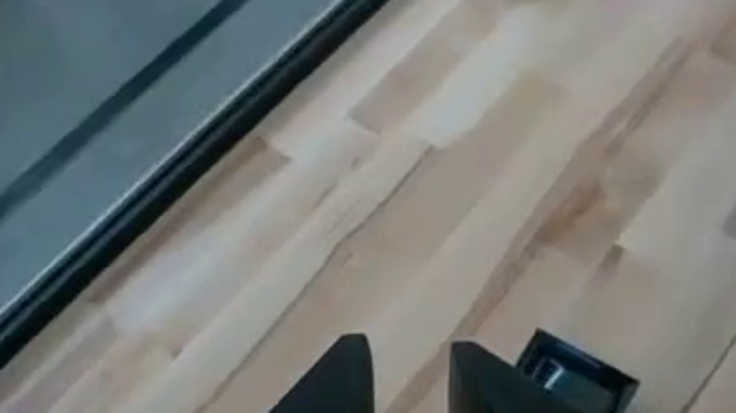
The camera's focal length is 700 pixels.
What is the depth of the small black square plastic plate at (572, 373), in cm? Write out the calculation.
Real size: about 6.1 cm
Edges: (524, 349), (625, 405)
Size in the image = sqrt((625 - 524)^2 + (405 - 349)^2) = 115 px
Distance from the camera = focal length * real size / size in the image = 700 * 6.1 / 115 = 37.1 cm
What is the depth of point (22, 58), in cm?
205.7
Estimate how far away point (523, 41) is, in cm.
53.6
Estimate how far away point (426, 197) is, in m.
0.482
